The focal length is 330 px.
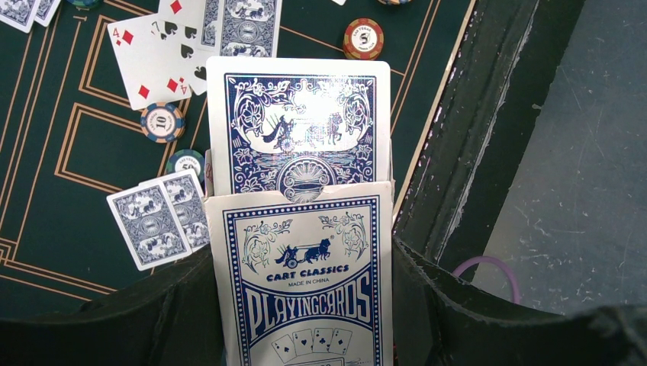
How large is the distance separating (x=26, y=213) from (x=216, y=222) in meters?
0.364

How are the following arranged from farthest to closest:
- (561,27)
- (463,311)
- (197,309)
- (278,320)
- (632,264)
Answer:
(632,264) → (561,27) → (278,320) → (197,309) → (463,311)

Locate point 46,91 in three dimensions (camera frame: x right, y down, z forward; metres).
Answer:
(-0.285, -0.095, 0.328)

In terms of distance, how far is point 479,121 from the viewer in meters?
0.365

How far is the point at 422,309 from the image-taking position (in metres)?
0.079

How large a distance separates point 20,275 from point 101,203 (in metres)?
0.115

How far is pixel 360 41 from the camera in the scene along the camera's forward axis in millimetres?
328

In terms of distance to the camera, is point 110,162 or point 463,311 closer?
point 463,311

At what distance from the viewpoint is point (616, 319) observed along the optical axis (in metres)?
0.033

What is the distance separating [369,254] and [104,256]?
0.349m

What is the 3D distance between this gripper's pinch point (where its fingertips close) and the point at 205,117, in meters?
0.249

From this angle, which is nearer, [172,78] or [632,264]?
[172,78]

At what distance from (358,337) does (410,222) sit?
263 millimetres

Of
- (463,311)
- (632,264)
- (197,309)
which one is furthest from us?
(632,264)

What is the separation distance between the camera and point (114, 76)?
33.1 centimetres

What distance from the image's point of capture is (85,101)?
0.331 metres

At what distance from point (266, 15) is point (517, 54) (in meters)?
0.277

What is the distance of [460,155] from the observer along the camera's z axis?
368 mm

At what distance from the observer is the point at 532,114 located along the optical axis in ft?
1.206

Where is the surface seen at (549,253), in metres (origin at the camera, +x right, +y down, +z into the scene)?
(0.263, 0.081, 0.387)

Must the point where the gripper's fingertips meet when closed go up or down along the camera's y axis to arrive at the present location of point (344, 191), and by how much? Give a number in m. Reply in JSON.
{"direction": "up", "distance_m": 0.022}

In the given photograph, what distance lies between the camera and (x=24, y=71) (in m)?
0.324

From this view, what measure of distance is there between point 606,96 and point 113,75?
1.776 feet

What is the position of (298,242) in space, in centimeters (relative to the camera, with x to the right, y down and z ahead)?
(-1.0, 1.9, 11.3)

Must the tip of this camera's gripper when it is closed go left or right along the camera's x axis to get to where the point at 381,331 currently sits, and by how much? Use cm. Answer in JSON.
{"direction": "right", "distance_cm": 2.8}

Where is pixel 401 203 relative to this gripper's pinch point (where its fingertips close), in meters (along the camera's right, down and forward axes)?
(0.090, -0.004, 0.222)

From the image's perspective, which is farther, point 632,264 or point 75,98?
point 632,264
